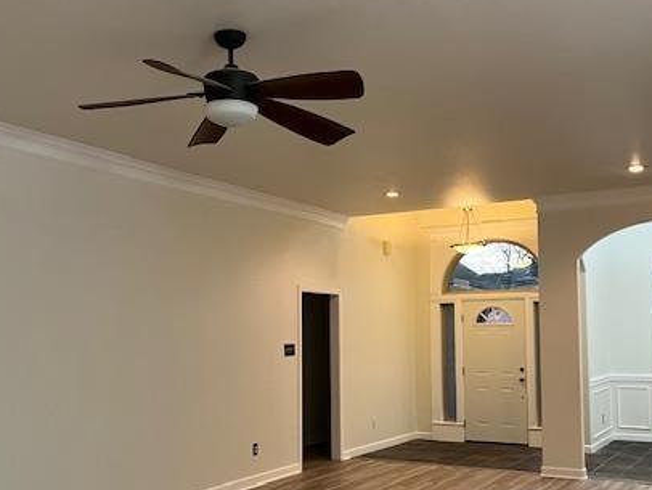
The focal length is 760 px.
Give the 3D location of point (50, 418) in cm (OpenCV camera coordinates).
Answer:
(-189, 119, 511)

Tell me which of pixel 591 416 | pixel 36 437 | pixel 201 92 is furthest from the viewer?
pixel 591 416

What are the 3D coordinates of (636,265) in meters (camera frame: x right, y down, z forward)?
(4.26, 0.29, 10.48)

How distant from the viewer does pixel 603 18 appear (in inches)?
137

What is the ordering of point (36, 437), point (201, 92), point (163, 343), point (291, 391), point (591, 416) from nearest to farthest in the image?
point (201, 92) → point (36, 437) → point (163, 343) → point (291, 391) → point (591, 416)

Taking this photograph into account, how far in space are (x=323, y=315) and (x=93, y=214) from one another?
458 cm

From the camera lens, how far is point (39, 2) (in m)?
3.24

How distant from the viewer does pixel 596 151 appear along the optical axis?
5.84 meters

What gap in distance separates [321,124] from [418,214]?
682cm

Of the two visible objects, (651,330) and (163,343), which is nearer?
(163,343)

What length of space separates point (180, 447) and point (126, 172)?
89.7 inches

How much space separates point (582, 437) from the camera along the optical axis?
7412 millimetres

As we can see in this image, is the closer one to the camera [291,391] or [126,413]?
[126,413]

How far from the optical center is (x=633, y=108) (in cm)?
479

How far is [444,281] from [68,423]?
20.5ft

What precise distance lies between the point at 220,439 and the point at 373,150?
2.90 m

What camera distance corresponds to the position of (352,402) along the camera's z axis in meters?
8.83

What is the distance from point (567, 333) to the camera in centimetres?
757

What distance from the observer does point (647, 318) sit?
1030 centimetres

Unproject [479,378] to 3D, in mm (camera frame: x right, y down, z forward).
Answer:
(2036, 1774, 10026)

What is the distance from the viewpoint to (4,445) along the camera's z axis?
4787 mm

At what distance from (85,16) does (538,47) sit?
7.00 ft

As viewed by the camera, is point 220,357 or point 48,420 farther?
point 220,357
